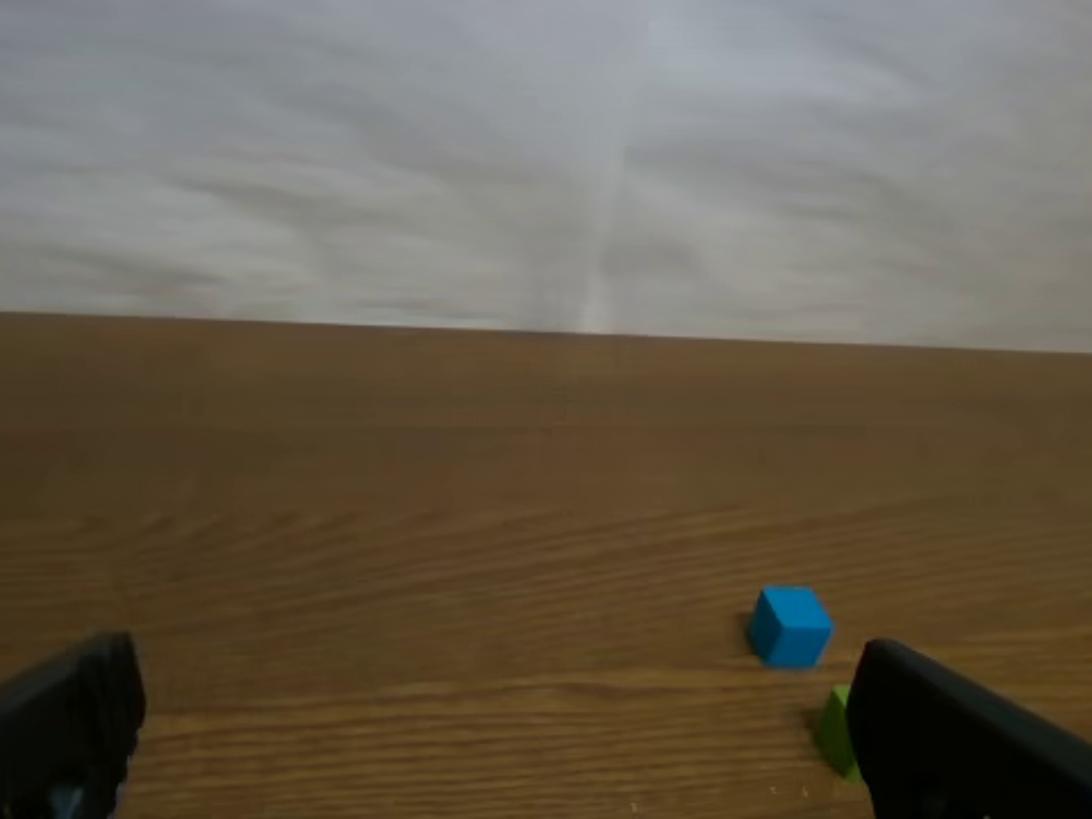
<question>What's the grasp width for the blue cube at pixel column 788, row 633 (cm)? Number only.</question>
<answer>3.6</answer>
